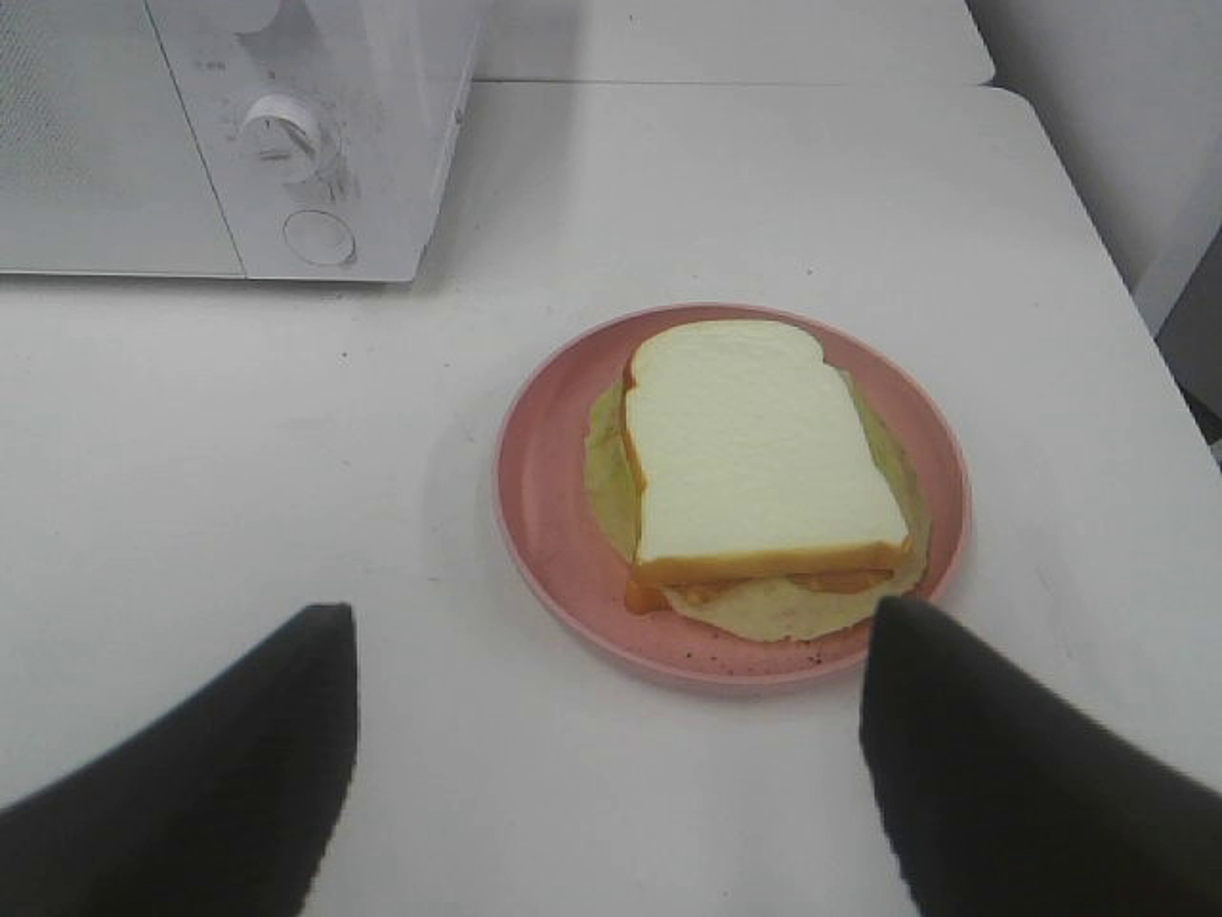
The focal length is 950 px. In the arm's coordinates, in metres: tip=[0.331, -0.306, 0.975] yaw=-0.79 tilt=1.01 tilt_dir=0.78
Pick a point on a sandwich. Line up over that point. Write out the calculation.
Sandwich: pixel (757, 449)
Spot straight below the gripper: below the picture
Error right in the picture ≈ 0.067 m
Error up in the picture ≈ 0.184 m
Picture right, in the arm's axes = (cos(yaw), sin(yaw)) = (cos(-0.79), sin(-0.79)) = (0.704, -0.710)
Picture up, in the arm's axes = (-sin(yaw), cos(yaw)) = (0.710, 0.704)
Move = error right · picture right + error up · picture up = 0.067 · (0.704, -0.710) + 0.184 · (0.710, 0.704) = (0.178, 0.082) m
Goal = tip + move = (0.331, -0.306) + (0.178, 0.082) = (0.509, -0.224) m
Distance to move = √(0.178² + 0.082²) = 0.196 m
Lined up before the move (within 0.02 m)? 0.196 ≥ 0.02, so no
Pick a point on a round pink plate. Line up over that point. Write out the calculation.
Round pink plate: pixel (545, 497)
Spot straight below the gripper: below the picture
Error right in the picture ≈ -0.024 m
Error up in the picture ≈ 0.189 m
Picture right, in the arm's axes = (cos(yaw), sin(yaw)) = (cos(-0.79), sin(-0.79)) = (0.704, -0.710)
Picture up, in the arm's axes = (-sin(yaw), cos(yaw)) = (0.710, 0.704)
Move = error right · picture right + error up · picture up = -0.024 · (0.704, -0.710) + 0.189 · (0.710, 0.704) = (0.117, 0.150) m
Goal = tip + move = (0.331, -0.306) + (0.117, 0.150) = (0.448, -0.156) m
Distance to move = √(0.117² + 0.150²) = 0.190 m
Lined up before the move (within 0.02 m)? 0.190 ≥ 0.02, so no
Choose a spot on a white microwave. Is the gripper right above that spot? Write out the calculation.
White microwave: pixel (230, 136)
Spot straight below the gripper: below the picture
Error right in the picture ≈ -0.176 m
Error up in the picture ≈ 0.340 m
Picture right, in the arm's axes = (cos(yaw), sin(yaw)) = (cos(-0.79), sin(-0.79)) = (0.704, -0.710)
Picture up, in the arm's axes = (-sin(yaw), cos(yaw)) = (0.710, 0.704)
Move = error right · picture right + error up · picture up = -0.176 · (0.704, -0.710) + 0.340 · (0.710, 0.704) = (0.117, 0.364) m
Goal = tip + move = (0.331, -0.306) + (0.117, 0.364) = (0.448, 0.058) m
Distance to move = √(0.117² + 0.364²) = 0.382 m
Lined up (within 0.02 m)? 0.382 ≥ 0.02, so no
